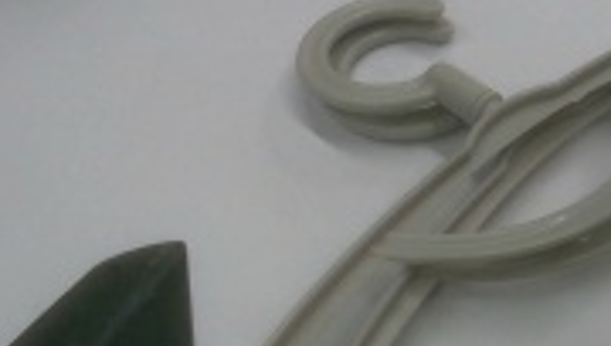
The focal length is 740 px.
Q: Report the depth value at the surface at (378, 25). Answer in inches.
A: 11.0 inches, roughly.
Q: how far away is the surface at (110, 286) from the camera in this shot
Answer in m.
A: Approximately 0.086 meters.
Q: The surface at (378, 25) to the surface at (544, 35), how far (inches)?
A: I get 2.5 inches.
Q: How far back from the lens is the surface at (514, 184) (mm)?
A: Around 222 millimeters.
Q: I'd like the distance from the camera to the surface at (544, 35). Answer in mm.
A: 273 millimeters, roughly.
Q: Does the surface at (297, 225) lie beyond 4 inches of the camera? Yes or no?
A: Yes
